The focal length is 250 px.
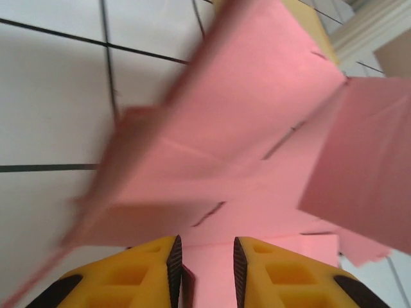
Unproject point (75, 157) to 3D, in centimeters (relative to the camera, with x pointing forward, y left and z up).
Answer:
(15.5, 7.9, -0.1)

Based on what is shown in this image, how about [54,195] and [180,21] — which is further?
[180,21]

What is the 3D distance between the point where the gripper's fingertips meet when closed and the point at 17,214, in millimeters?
105

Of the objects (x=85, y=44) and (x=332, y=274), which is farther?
(x=85, y=44)

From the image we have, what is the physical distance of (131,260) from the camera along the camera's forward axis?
0.07 meters

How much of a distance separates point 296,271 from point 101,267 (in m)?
0.05

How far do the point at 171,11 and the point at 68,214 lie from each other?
21.4 cm

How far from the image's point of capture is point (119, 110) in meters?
0.18

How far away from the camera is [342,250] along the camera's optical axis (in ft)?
0.82

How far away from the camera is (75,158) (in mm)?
155

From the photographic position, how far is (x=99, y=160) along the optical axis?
0.16m

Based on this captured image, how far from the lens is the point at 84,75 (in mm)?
178

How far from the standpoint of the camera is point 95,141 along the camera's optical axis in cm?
16.5

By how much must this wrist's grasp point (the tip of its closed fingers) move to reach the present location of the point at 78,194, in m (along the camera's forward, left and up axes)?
(0.055, 0.075, 0.011)

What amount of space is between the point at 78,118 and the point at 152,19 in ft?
0.42

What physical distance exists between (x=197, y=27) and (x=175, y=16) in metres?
0.03

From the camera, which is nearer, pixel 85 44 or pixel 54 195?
pixel 54 195

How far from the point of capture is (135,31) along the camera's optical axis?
219 millimetres

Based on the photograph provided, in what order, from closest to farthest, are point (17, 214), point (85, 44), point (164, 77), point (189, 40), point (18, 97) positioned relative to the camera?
1. point (17, 214)
2. point (18, 97)
3. point (85, 44)
4. point (164, 77)
5. point (189, 40)

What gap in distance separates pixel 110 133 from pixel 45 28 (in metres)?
0.09

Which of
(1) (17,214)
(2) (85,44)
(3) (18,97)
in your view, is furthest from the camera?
(2) (85,44)

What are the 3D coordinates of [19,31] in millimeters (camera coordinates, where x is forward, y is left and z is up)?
(165, 121, 82)

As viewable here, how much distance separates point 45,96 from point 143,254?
13.5cm

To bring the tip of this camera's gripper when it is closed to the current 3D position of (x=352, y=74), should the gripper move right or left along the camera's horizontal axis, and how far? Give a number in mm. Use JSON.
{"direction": "right", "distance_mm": 265}

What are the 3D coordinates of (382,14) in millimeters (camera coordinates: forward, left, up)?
(327, -230, 182)

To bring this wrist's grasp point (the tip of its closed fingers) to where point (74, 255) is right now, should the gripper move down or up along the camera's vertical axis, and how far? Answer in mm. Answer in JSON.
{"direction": "down", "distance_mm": 20}

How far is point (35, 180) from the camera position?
0.14 meters
